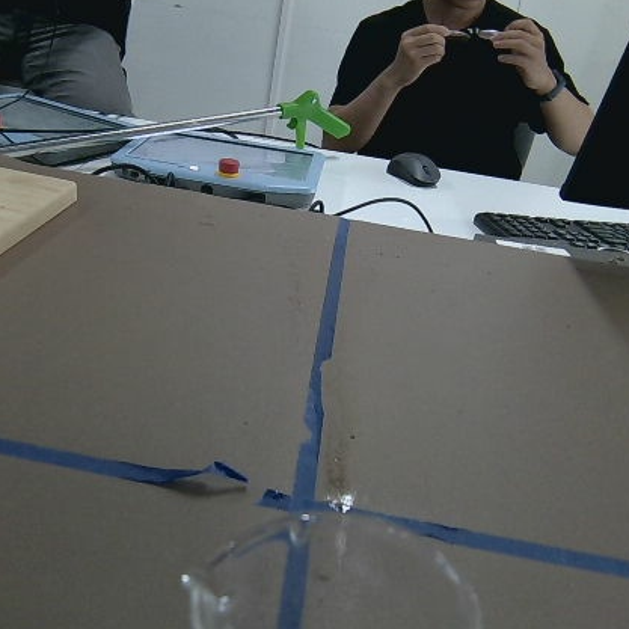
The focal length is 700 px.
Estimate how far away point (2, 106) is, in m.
1.091
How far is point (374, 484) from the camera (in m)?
0.329
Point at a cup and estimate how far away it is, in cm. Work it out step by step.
Position in the image: (328, 596)
Endpoints: (190, 595), (475, 595)
Size in the image = 475 − 190 = 285 px
Real size ≈ 11.3 cm
Depth = focal length × real size / size in the image = 700 × 11.3 / 285 = 27.8 cm
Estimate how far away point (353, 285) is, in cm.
52.9
